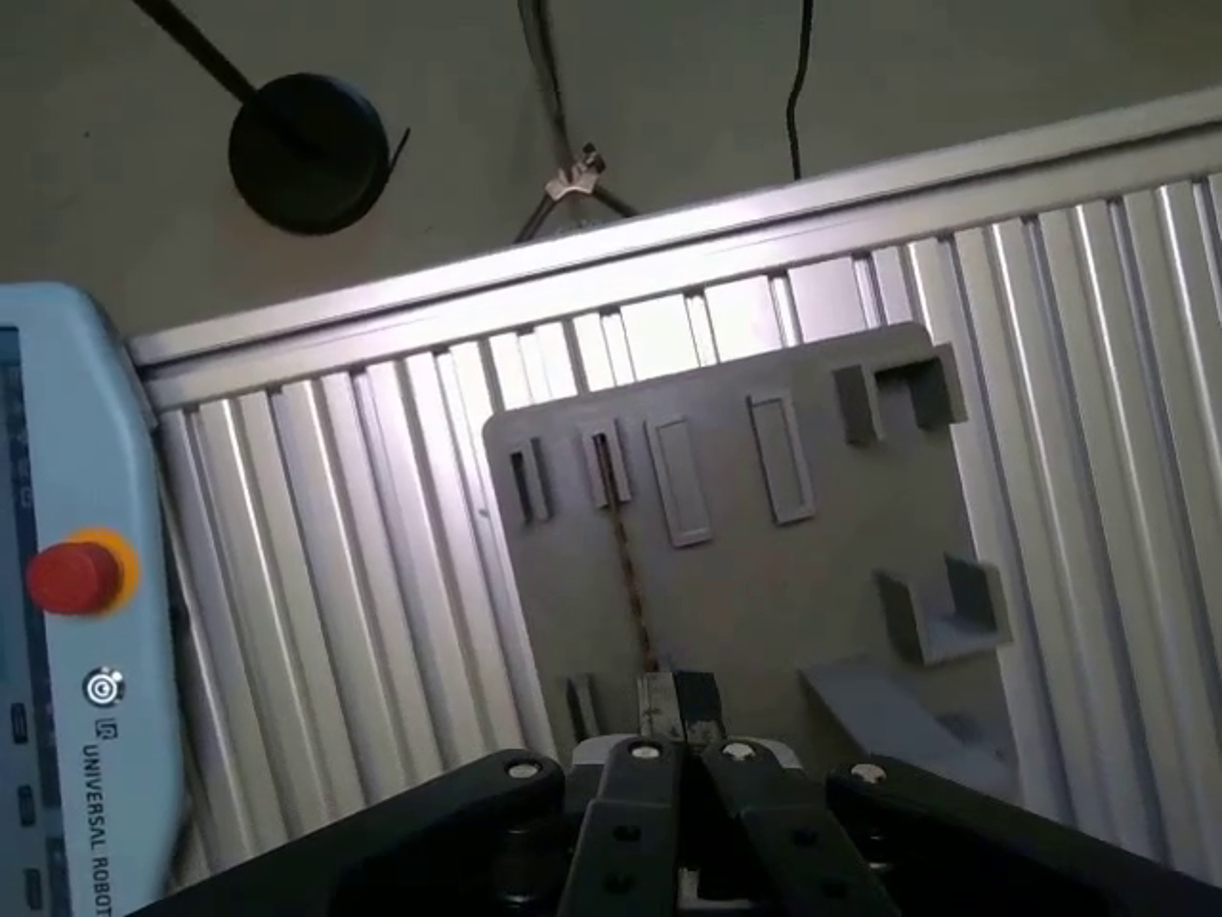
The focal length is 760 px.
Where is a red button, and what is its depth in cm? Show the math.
Pixel: (73, 577)
Edges: (73, 543), (73, 614)
Size in pixels = 614 - 543 = 71 px
Physical size ~ 2.8 cm
Distance = focal length * physical size / size in pixels = 760 * 2.8 / 71 = 30.0 cm
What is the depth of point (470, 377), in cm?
34.6
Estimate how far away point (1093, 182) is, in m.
0.343
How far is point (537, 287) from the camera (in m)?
0.345
